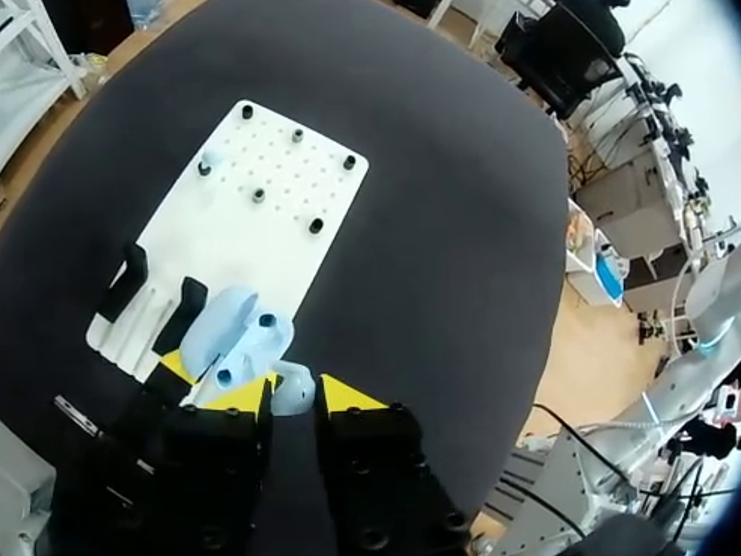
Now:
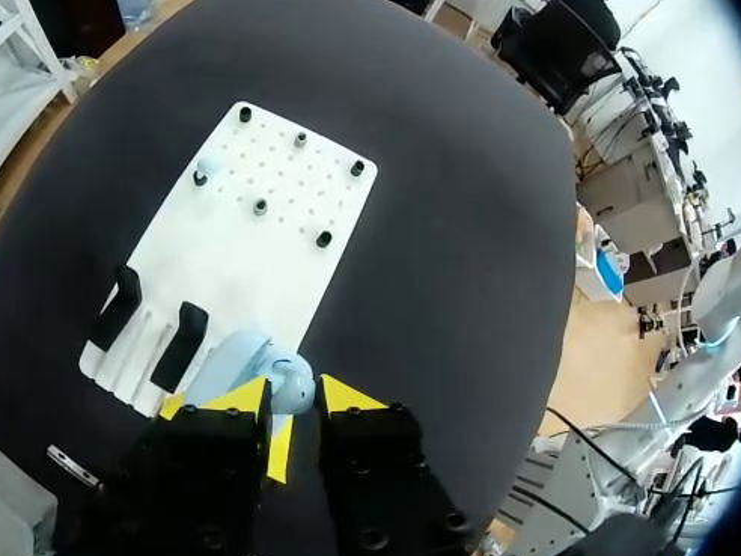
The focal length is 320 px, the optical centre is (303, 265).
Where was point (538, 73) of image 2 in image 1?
[541, 77]
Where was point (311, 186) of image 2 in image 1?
[306, 178]
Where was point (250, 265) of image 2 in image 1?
[248, 248]
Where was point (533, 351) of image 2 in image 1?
[520, 342]
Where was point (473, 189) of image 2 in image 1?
[462, 184]
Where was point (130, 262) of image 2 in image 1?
[138, 241]
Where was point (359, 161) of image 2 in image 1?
[351, 156]
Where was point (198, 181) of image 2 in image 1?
[202, 171]
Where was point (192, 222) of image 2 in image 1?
[196, 208]
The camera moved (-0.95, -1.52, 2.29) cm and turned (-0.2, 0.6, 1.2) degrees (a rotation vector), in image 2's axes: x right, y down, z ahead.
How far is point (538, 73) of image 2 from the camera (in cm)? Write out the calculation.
Same point in image 1: (541, 77)
Lens distortion: too large to triangulate
Depth by eye ~ 97.5 cm
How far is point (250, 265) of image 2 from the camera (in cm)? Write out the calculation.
Same point in image 1: (248, 248)
Lens distortion: small
With the camera's turn undone = (248, 248) rotated by (0.2, -0.6, -1.2) degrees = (244, 248)
Disparity in y = 248 - 265 = -17 px
Pixels from centre = 248 - 265 = -17 px
Depth = (focal length * move down - pixels from centre * move ahead) / disparity = (320 * (-1.52) - (-17) * 2.29) / (-17) = (-486.4 - (-38.93)) / (-17) = -447.47 / (-17) = 26.3 cm
